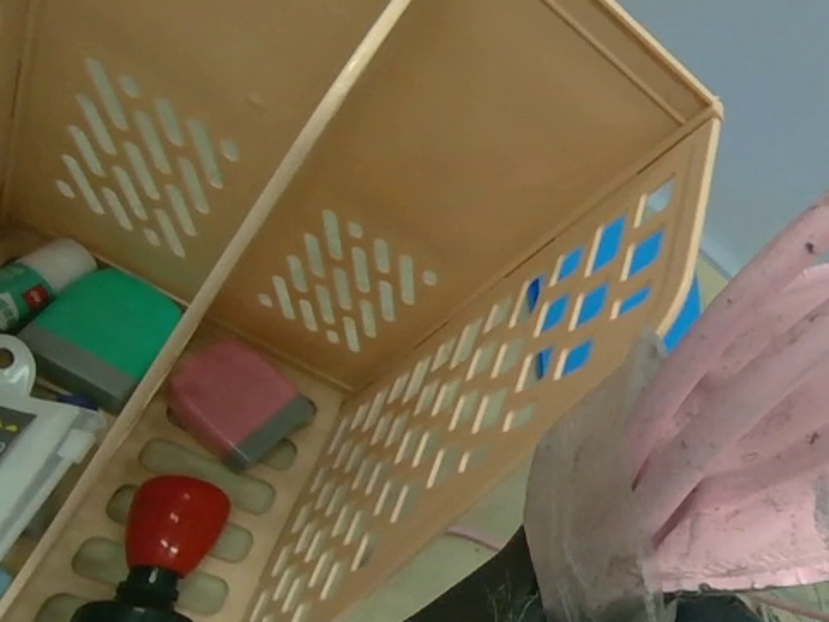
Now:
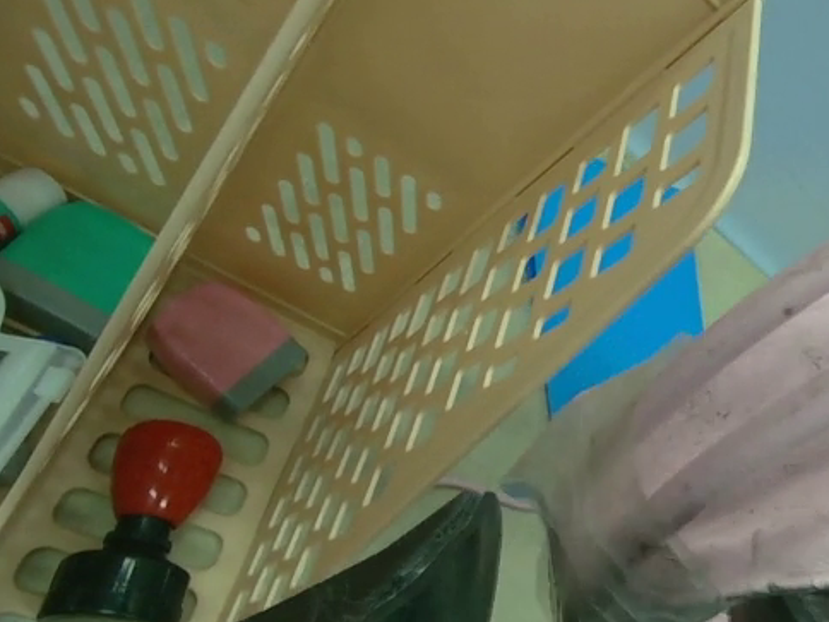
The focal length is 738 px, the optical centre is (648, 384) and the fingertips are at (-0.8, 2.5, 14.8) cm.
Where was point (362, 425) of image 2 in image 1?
[358, 485]
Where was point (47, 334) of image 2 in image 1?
[74, 394]
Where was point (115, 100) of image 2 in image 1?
[141, 185]
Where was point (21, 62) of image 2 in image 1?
[58, 152]
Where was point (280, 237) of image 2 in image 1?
[289, 303]
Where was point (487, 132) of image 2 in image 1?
[476, 222]
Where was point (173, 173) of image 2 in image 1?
[192, 247]
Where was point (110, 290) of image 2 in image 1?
[134, 353]
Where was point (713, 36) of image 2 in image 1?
[676, 151]
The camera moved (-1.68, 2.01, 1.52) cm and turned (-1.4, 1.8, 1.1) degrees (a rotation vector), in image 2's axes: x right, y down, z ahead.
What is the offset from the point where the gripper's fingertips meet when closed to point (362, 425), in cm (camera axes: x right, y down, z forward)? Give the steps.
Match in image 1: (358, 485)
Lens distortion: small
With the camera's turn undone = (358, 485) rotated by (1.4, -1.8, -1.1) degrees = (334, 474)
Shift in y = 474 - 425 = 49 px
Pixels from centre = 474 - 384 = 90 px
Depth = (focal length * move down - pixels from centre * move ahead) / shift = (738 * 2.01 - 90 * 1.52) / 49 = (1483.38 - 136.8) / 49 = 1346.58 / 49 = 27.5 cm
Right of the camera = (x - centre x) * depth / focal length = (362 - 648) * 27.5 / 738 = -10.7 cm
Down from the camera = (y - centre y) * depth / focal length = (425 - 384) * 27.5 / 738 = 1.5 cm
From the fingertips = (right, down, depth) - fingertips = (-10.7, 1.5, 27.5) - (-0.8, 2.5, 14.8) = (-9.9, -1.0, 12.7) cm
Between the fingers? no
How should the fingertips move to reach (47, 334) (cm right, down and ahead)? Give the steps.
Match in image 1: (74, 394)
Lens distortion: small
With the camera's turn undone = (74, 394) rotated by (1.4, -1.8, -1.1) degrees = (36, 388)
Shift in y = 388 - 334 = 54 px
Pixels from centre = 388 - 384 = 4 px
Depth = (focal length * move down - pixels from centre * move ahead) / shift = (738 * 2.01 - 4 * 1.52) / 54 = (1483.38 - 6.08) / 54 = 1477.3 / 54 = 27.4 cm
Right of the camera ~ -22.7 cm
Down from the camera ~ -1.8 cm
From the fingertips = (right, down, depth) - fingertips = (-22.7, -1.8, 27.4) - (-0.8, 2.5, 14.8) = (-21.9, -4.3, 12.6) cm
Between the fingers? no
